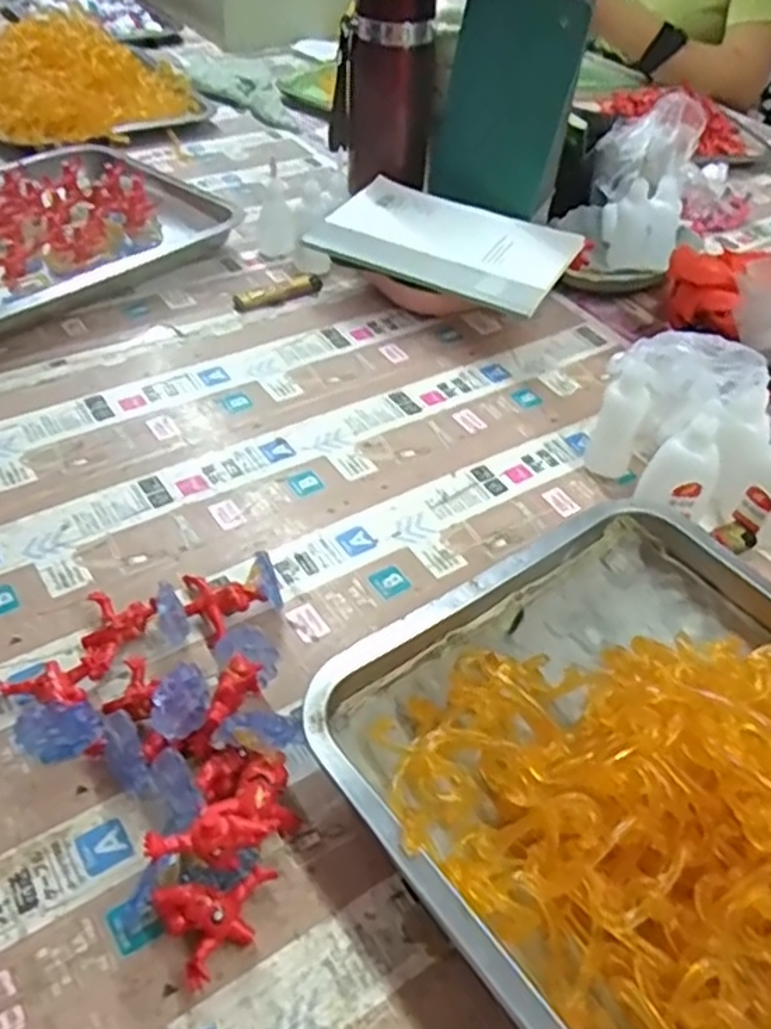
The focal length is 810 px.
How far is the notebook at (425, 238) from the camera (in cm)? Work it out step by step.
Edges: (324, 216), (556, 283)
Real size ~ 20.1 cm
Size in pixels = sqrt((556 - 324)**2 + (283 - 216)**2) = 241 px
Depth = focal length * real size / size in pixels = 810 * 20.1 / 241 = 67.6 cm
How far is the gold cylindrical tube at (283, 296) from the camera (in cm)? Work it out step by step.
Edges: (233, 306), (322, 281)
Real size ~ 8.2 cm
Size in pixels = sqrt((322 - 233)**2 + (306 - 281)**2) = 92 px
Depth = focal length * real size / size in pixels = 810 * 8.2 / 92 = 72.2 cm
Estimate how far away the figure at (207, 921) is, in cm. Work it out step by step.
Edges: (162, 924), (277, 874)
Real size ~ 5.0 cm
Size in pixels = sqrt((277 - 162)**2 + (924 - 874)**2) = 125 px
Depth = focal length * real size / size in pixels = 810 * 5.0 / 125 = 32.4 cm
